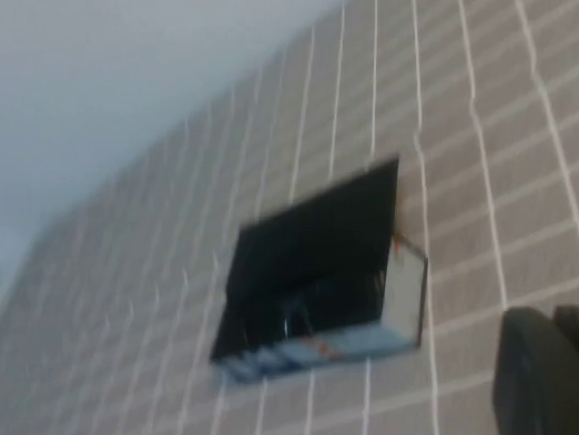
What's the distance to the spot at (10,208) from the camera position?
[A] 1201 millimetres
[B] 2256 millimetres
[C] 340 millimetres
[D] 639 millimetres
A
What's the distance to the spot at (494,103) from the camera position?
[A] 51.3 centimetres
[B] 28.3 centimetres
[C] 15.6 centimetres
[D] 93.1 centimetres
A
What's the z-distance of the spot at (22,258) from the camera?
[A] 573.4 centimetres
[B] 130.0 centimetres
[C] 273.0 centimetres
B
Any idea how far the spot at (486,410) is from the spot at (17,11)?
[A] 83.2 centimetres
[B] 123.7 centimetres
A
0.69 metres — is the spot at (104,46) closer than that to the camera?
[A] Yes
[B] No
B
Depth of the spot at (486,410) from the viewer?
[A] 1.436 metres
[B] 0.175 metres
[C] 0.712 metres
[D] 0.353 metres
D
